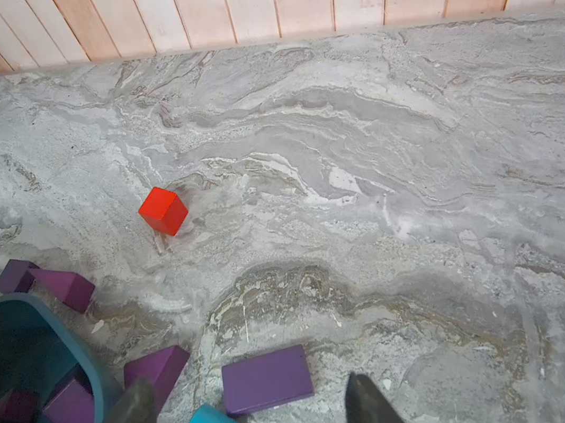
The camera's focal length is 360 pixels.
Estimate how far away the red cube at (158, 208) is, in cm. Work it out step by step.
Actual span ≈ 4.1 cm
Opposite edges: (145, 200), (183, 222)
Span in the image = √((183 - 145)² + (222 - 200)²) = 44 px
Distance = focal length · actual span / span in the image = 360 · 4.1 / 44 = 33.5 cm
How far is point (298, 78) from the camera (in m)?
0.43
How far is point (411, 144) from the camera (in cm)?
33.6
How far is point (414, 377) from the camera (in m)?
0.23
